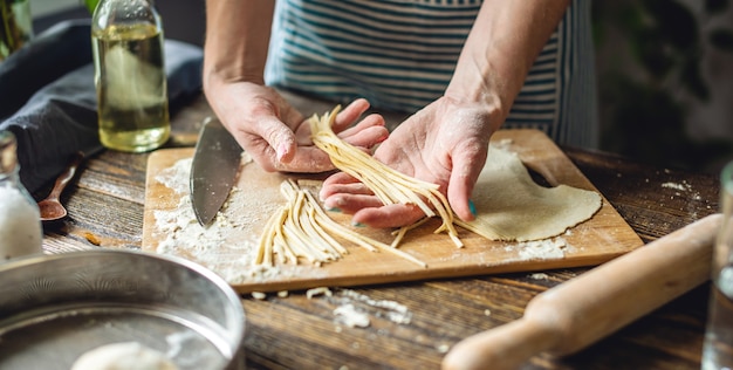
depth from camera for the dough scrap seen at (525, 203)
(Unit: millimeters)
Around 1147 mm.

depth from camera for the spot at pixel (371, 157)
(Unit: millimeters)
Around 1180 mm.

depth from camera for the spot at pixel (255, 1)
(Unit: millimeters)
Around 1314 mm.

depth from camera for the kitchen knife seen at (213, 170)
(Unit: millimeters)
Around 1201 mm.

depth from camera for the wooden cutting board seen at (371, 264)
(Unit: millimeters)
Around 1032 mm.

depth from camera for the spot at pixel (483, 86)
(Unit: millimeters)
Around 1241 mm.

